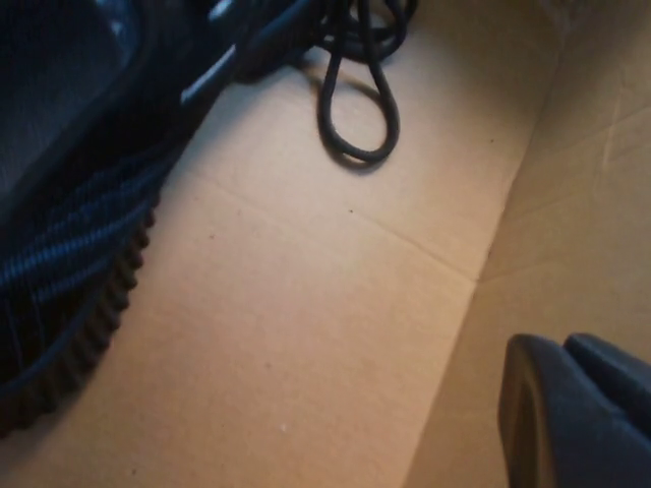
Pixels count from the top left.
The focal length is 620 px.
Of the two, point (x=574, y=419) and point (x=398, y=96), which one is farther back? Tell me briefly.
Looks like point (x=398, y=96).
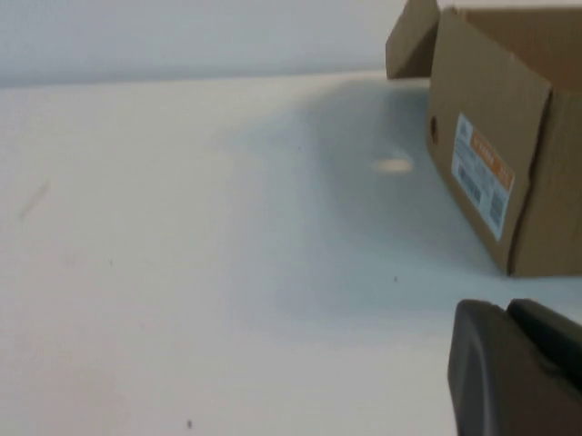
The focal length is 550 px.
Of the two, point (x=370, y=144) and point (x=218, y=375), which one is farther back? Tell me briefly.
Looks like point (x=370, y=144).
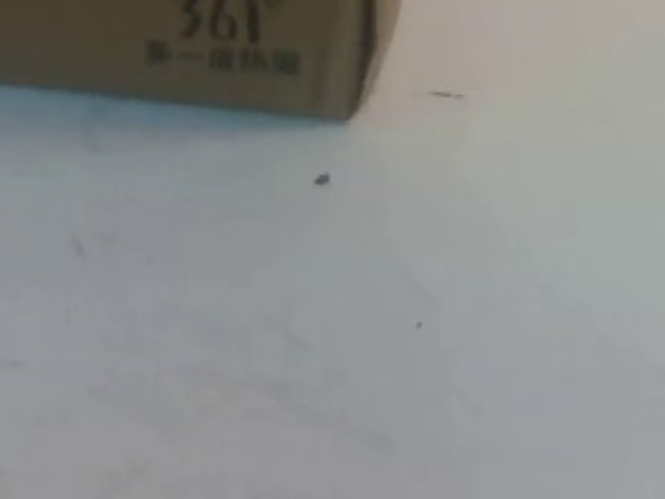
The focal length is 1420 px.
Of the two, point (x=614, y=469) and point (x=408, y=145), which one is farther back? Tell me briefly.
Looks like point (x=408, y=145).
